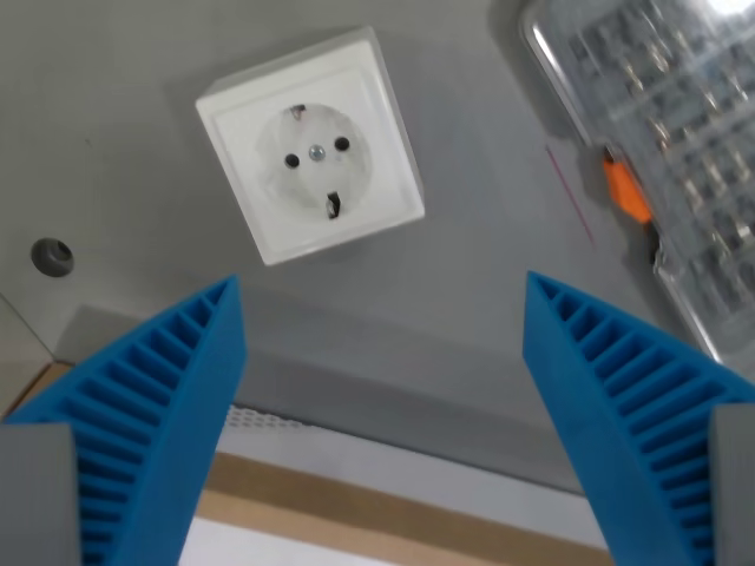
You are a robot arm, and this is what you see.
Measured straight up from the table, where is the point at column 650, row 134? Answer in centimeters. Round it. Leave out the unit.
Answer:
2
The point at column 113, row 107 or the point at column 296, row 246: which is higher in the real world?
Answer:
point at column 296, row 246
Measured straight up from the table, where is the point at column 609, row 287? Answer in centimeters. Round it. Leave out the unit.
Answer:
0
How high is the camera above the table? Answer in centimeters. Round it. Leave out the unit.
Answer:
29
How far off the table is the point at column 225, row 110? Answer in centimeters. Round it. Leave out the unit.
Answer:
5
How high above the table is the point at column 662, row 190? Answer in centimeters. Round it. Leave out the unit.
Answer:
2
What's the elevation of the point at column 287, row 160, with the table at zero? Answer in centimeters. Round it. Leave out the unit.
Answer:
3
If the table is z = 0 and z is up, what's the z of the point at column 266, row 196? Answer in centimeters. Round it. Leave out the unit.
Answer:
5
